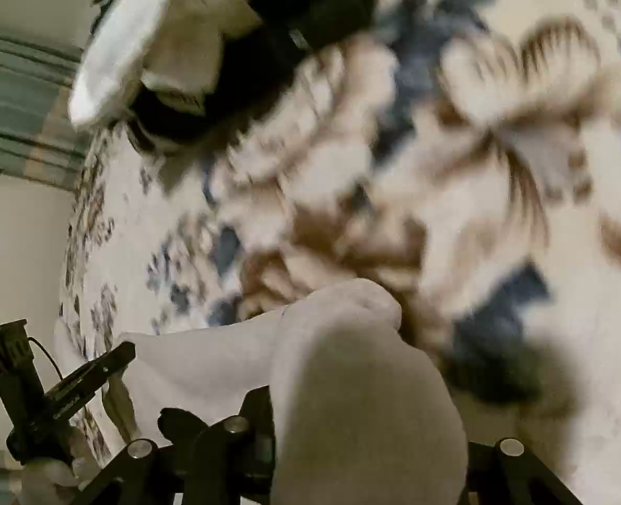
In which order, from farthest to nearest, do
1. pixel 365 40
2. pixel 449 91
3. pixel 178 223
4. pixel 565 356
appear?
pixel 178 223 > pixel 365 40 > pixel 449 91 > pixel 565 356

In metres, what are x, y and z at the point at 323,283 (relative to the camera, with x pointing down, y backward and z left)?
(0.018, -0.191, -0.007)

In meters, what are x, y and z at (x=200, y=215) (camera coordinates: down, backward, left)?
(-0.038, -0.303, 0.109)

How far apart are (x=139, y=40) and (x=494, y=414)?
343 mm

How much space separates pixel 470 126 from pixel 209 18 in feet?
0.66

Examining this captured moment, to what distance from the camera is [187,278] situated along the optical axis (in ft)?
0.97

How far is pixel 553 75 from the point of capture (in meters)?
0.12

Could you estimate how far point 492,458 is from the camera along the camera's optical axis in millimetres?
63

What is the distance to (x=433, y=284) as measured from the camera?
0.487 ft

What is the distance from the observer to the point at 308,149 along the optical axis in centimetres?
22.3

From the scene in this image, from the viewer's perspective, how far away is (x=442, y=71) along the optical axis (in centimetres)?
16.3

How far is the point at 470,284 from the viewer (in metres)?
0.14

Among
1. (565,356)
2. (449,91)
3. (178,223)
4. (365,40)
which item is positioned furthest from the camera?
(178,223)

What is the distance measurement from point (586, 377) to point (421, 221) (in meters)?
0.11

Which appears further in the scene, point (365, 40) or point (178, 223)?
point (178, 223)

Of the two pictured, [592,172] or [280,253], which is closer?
[592,172]

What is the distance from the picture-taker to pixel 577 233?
104mm

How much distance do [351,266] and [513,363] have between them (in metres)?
0.10

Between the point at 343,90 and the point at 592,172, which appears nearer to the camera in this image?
the point at 592,172

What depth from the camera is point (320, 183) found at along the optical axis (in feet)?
0.69

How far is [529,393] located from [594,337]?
0.126 feet

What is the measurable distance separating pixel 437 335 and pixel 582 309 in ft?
0.24

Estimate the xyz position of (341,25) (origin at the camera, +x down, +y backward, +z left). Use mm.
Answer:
(-184, -209, -22)
